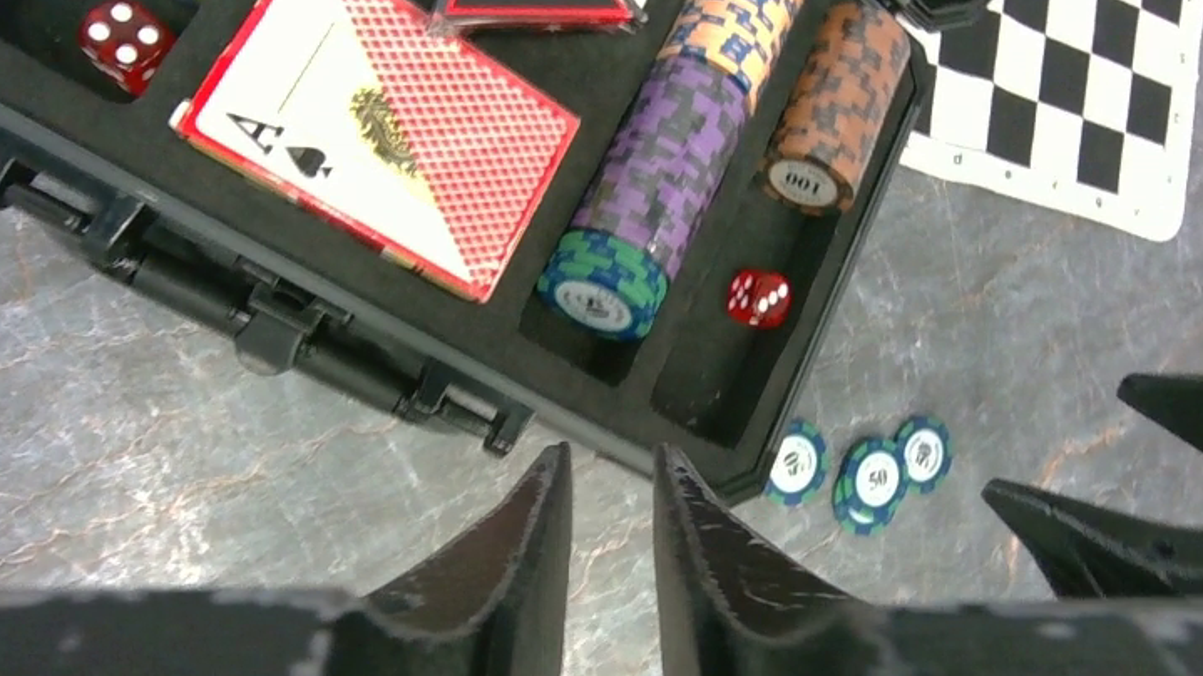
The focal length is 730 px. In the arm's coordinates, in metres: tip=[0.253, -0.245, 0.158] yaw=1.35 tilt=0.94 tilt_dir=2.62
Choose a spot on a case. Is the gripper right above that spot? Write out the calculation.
Case: pixel (465, 365)
Where the gripper would land: (514, 432)
Error right in the picture ~ -0.016 m
Error up in the picture ~ 0.021 m
Picture right, in the arm's axes = (cos(yaw), sin(yaw)) = (cos(1.35), sin(1.35)) = (0.219, 0.976)
Picture up, in the arm's axes = (-sin(yaw), cos(yaw)) = (-0.976, 0.219)
Move = error right * picture right + error up * picture up = -0.016 * (0.219, 0.976) + 0.021 * (-0.976, 0.219) = (-0.024, -0.011) m
New position = tip + move = (0.253, -0.245) + (-0.024, -0.011) = (0.229, -0.256) m
Length of the move = sqrt((-0.024)**2 + (-0.011)**2) = 0.026 m
Lined up (within 0.02 m)? 0.026 >= 0.02, so no
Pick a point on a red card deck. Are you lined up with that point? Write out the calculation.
Red card deck: pixel (357, 109)
Where the gripper would land: (514, 432)
Error right in the picture ~ -0.047 m
Error up in the picture ~ 0.091 m
Picture right, in the arm's axes = (cos(yaw), sin(yaw)) = (cos(1.35), sin(1.35)) = (0.219, 0.976)
Picture up, in the arm's axes = (-sin(yaw), cos(yaw)) = (-0.976, 0.219)
Move = error right * picture right + error up * picture up = -0.047 * (0.219, 0.976) + 0.091 * (-0.976, 0.219) = (-0.099, -0.026) m
New position = tip + move = (0.253, -0.245) + (-0.099, -0.026) = (0.154, -0.271) m
Length of the move = sqrt((-0.099)**2 + (-0.026)**2) = 0.102 m
Lined up (within 0.02 m)? 0.102 >= 0.02, so no
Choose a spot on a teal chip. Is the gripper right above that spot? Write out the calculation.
Teal chip: pixel (922, 435)
Where the gripper would land: (514, 432)
Error right in the picture ~ 0.228 m
Error up in the picture ~ -0.014 m
Picture right, in the arm's axes = (cos(yaw), sin(yaw)) = (cos(1.35), sin(1.35)) = (0.219, 0.976)
Picture up, in the arm's axes = (-sin(yaw), cos(yaw)) = (-0.976, 0.219)
Move = error right * picture right + error up * picture up = 0.228 * (0.219, 0.976) + (-0.014) * (-0.976, 0.219) = (0.064, 0.219) m
New position = tip + move = (0.253, -0.245) + (0.064, 0.219) = (0.317, -0.026) m
Length of the move = sqrt(0.064**2 + 0.219**2) = 0.228 m
Lined up (within 0.02 m)? 0.228 >= 0.02, so no
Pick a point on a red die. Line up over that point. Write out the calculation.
Red die: pixel (124, 39)
Where the gripper would land: (514, 432)
Error right in the picture ~ -0.104 m
Error up in the picture ~ 0.106 m
Picture right, in the arm's axes = (cos(yaw), sin(yaw)) = (cos(1.35), sin(1.35)) = (0.219, 0.976)
Picture up, in the arm's axes = (-sin(yaw), cos(yaw)) = (-0.976, 0.219)
Move = error right * picture right + error up * picture up = -0.104 * (0.219, 0.976) + 0.106 * (-0.976, 0.219) = (-0.126, -0.078) m
New position = tip + move = (0.253, -0.245) + (-0.126, -0.078) = (0.127, -0.323) m
Length of the move = sqrt((-0.126)**2 + (-0.078)**2) = 0.148 m
Lined up already (within 0.02 m)? 0.148 >= 0.02, so no
